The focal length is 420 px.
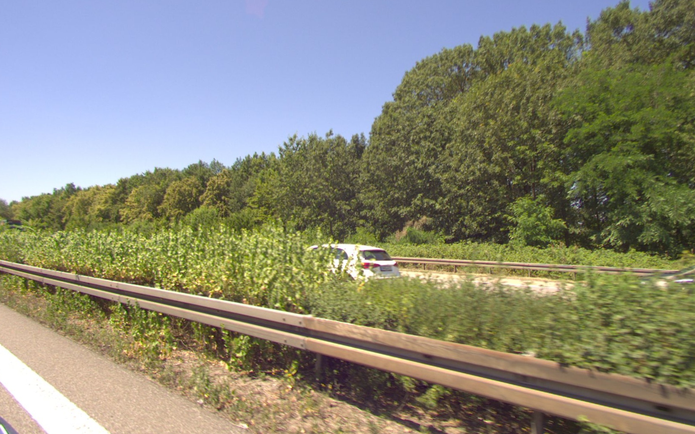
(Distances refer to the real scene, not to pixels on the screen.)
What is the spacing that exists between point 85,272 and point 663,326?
830 centimetres

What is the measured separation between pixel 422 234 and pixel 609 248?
41.1 feet

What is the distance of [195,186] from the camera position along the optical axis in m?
75.8

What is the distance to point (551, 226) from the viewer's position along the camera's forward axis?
1035 inches

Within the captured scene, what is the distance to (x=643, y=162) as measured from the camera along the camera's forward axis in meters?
23.7

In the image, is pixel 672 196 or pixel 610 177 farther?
pixel 610 177

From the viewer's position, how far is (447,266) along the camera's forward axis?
915 cm

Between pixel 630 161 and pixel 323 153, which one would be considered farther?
pixel 323 153

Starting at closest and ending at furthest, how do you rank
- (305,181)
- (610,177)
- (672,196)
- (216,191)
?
1. (672,196)
2. (610,177)
3. (305,181)
4. (216,191)

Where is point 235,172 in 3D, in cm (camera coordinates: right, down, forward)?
(-1927, -736, 7287)

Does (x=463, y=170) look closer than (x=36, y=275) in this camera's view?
No

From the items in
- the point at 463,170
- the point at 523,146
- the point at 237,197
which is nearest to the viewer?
the point at 523,146

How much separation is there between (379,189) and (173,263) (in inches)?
1381

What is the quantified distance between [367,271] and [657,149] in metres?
26.6

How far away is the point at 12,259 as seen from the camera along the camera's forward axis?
1132cm

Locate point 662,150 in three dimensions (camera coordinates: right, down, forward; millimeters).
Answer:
(17666, -3603, 24073)

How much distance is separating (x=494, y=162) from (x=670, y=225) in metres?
10.3

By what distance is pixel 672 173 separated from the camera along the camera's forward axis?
79.0 ft

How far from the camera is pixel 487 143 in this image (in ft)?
97.7

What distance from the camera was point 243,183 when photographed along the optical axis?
69.7 metres

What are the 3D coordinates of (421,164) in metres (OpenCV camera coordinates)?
(6.08, -4.15, 34.95)

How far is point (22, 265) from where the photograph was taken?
1061 cm

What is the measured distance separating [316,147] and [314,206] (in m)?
5.85
